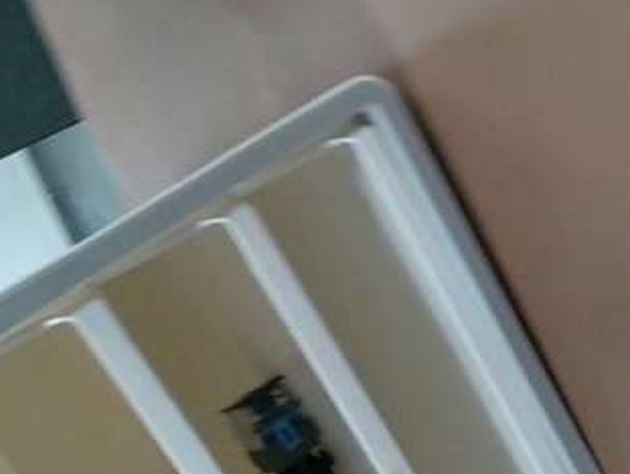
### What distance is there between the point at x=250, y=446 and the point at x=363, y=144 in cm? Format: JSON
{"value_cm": 16}

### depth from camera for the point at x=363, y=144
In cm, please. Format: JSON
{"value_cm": 33}

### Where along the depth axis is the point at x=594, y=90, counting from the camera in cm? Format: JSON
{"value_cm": 26}

